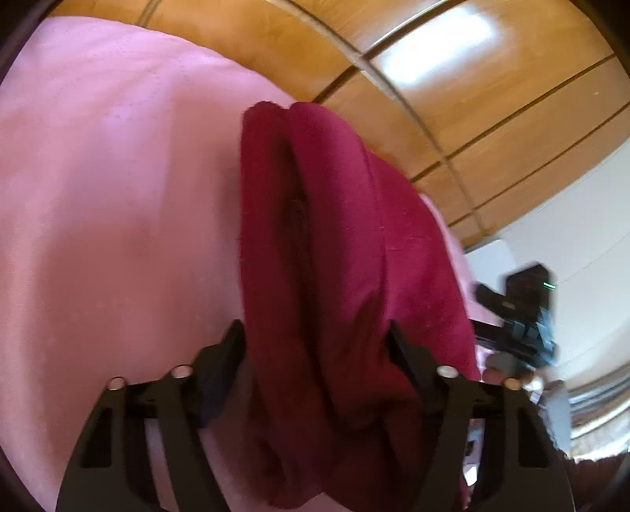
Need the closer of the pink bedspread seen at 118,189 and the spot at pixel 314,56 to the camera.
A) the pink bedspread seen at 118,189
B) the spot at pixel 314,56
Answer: A
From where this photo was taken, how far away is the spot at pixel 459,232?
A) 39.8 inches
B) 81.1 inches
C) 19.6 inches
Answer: A
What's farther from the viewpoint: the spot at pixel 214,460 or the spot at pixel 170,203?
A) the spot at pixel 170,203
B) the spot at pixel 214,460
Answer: A
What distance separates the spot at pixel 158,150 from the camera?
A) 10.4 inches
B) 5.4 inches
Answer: B
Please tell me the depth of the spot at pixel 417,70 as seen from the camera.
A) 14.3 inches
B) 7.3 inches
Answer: A
